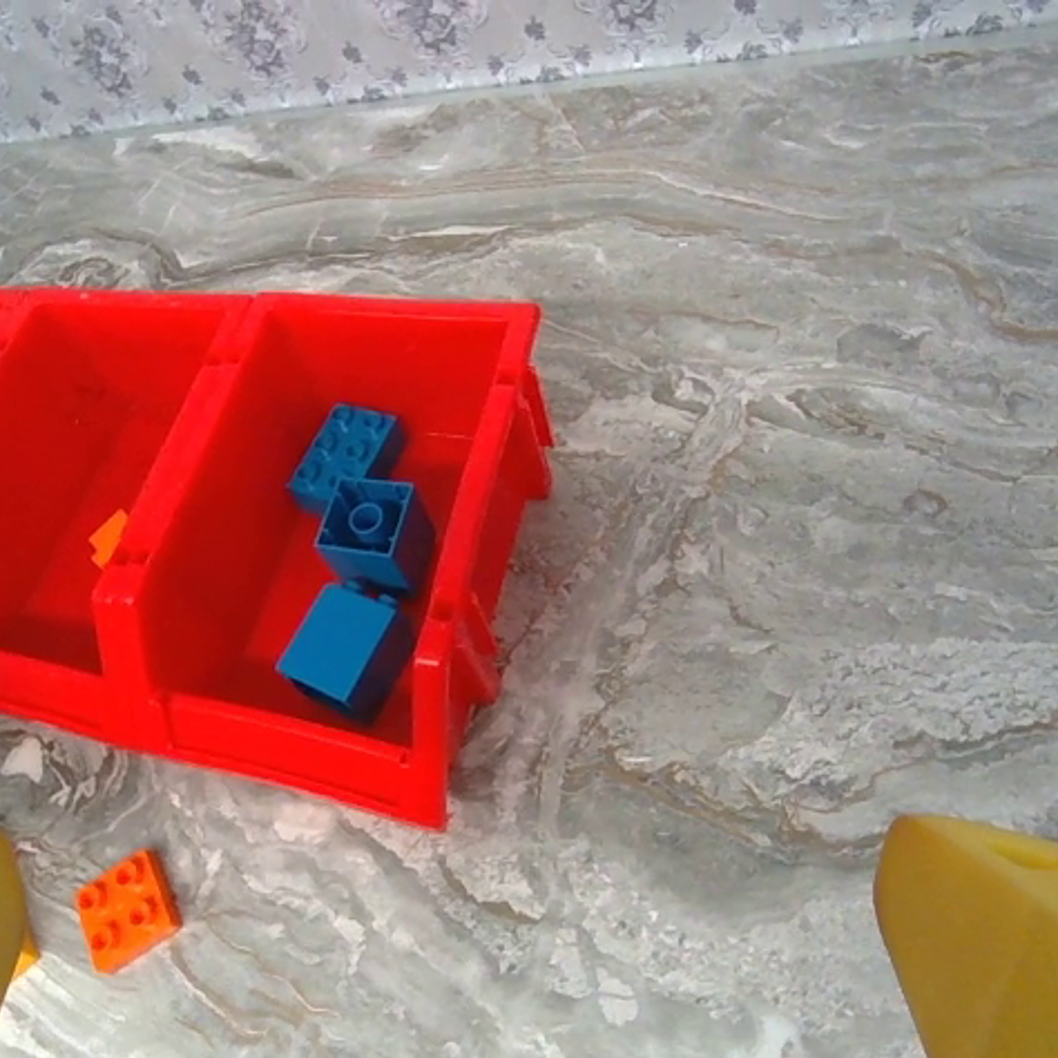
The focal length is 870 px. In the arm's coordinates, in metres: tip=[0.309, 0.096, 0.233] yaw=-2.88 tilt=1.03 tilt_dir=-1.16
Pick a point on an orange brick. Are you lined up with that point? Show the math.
Orange brick: at (128, 905)
Going straight down, the gripper lands at: (624, 1008)
Gap right in the image ≈ -0.173 m
Gap up in the image ≈ 0.038 m
Image right, in the arm's axes = (cos(yaw), sin(yaw)) = (cos(-2.88), sin(-2.88)) = (-0.966, -0.259)
Image up, in the arm's axes = (-sin(yaw), cos(yaw)) = (0.259, -0.966)
Move = gap right × image right + gap up × image up = -0.173 × (-0.966, -0.259) + 0.038 × (0.259, -0.966) = (0.177, 0.008) m
New position = tip + move = (0.309, 0.096) + (0.177, 0.008) = (0.486, 0.104) m
Length of the move = √(0.177² + 0.008²) = 0.177 m
Lined up (within 0.02 m)? 0.177 ≥ 0.02, so no
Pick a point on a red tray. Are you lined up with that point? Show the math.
Red tray: at (3, 469)
Going straight down, the gripper lands at: (624, 1008)
Gap right in the image ≈ -0.238 m
Gap up in the image ≈ 0.213 m
Image right, in the arm's axes = (cos(yaw), sin(yaw)) = (cos(-2.88), sin(-2.88)) = (-0.966, -0.259)
Image up, in the arm's axes = (-sin(yaw), cos(yaw)) = (0.259, -0.966)
Move = gap right × image right + gap up × image up = -0.238 × (-0.966, -0.259) + 0.213 × (0.259, -0.966) = (0.285, -0.144) m
New position = tip + move = (0.309, 0.096) + (0.285, -0.144) = (0.594, -0.048) m
Length of the move = √(0.285² + (-0.144)²) = 0.319 m
Lined up (within 0.02 m)? 0.319 ≥ 0.02, so no
